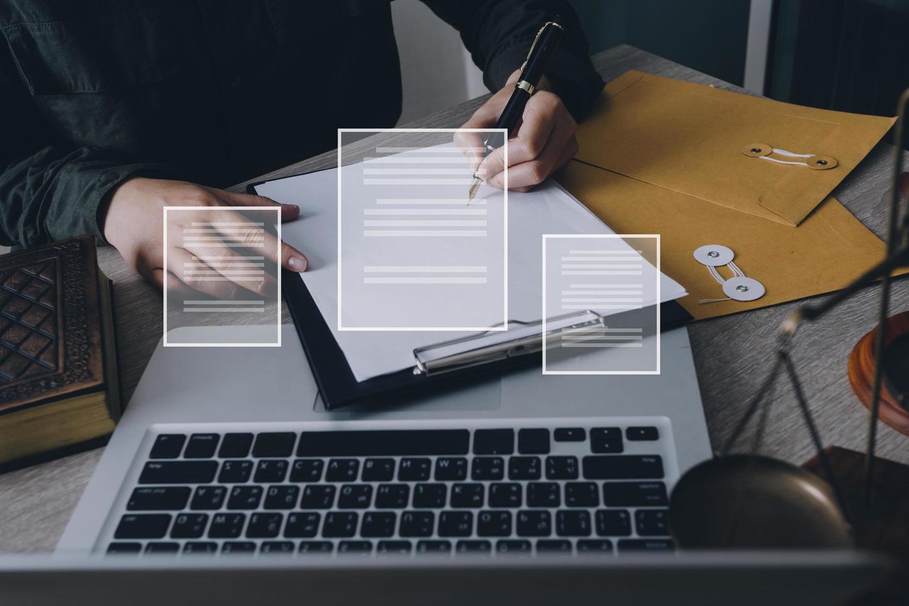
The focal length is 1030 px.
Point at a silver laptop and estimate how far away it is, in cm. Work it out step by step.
Location: (390, 462)
Endpoints: (94, 475), (708, 452)
Apparent size = sqrt((708 - 94)^2 + (475 - 452)^2) = 614 px
Real size ≈ 32.7 cm
Distance = focal length * real size / apparent size = 1030 * 32.7 / 614 = 54.9 cm
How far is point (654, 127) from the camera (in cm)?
84.2
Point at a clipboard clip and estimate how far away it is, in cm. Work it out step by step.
Location: (497, 344)
Endpoints: (413, 368), (603, 317)
Apparent size = sqrt((603 - 413)^2 + (368 - 317)^2) = 197 px
Real size ≈ 11.4 cm
Distance = focal length * real size / apparent size = 1030 * 11.4 / 197 = 59.6 cm
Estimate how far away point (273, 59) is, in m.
0.986
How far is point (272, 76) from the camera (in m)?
0.994
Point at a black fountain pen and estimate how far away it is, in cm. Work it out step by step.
Location: (522, 90)
Endpoints: (467, 203), (558, 17)
Apparent size = sqrt((558 - 467)^2 + (203 - 17)^2) = 207 px
Real size ≈ 15.5 cm
Distance = focal length * real size / apparent size = 1030 * 15.5 / 207 = 77.1 cm
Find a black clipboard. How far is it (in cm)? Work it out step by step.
Location: (406, 378)
Endpoints: (305, 349), (690, 320)
Apparent size = sqrt((690 - 305)^2 + (349 - 320)^2) = 386 px
Real size ≈ 22.3 cm
Distance = focal length * real size / apparent size = 1030 * 22.3 / 386 = 59.5 cm
